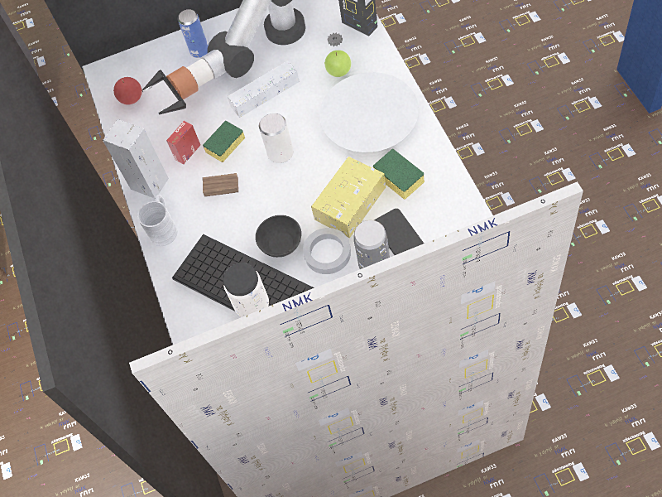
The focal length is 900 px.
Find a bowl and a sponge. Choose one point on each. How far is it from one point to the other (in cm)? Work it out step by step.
Bowl: at (278, 235), depth ≈ 210.2 cm
Sponge: at (223, 141), depth ≈ 221.6 cm
Offset in the image plane ≈ 27.4 cm
Depth offset = 221.6 − 210.2 = 11.4 cm
Distance = √(offset in the image plane² + depth offset²) = √(27.4² + 11.4²) = 29.7 cm
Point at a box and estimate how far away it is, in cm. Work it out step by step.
Position in the image: (184, 142)
Edge pixels: (173, 154), (194, 131)
Size in pixels = √((194 − 173)² + (154 − 131)²) = 31 px
Physical size ≈ 7.7 cm
Depth = focal length × physical size ÷ size in pixels = 900 × 7.7 ÷ 31 = 223.5 cm
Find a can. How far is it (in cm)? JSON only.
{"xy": [193, 33], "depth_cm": 231.5}
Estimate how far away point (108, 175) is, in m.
3.41
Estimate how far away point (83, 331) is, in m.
1.74
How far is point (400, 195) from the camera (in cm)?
211.6
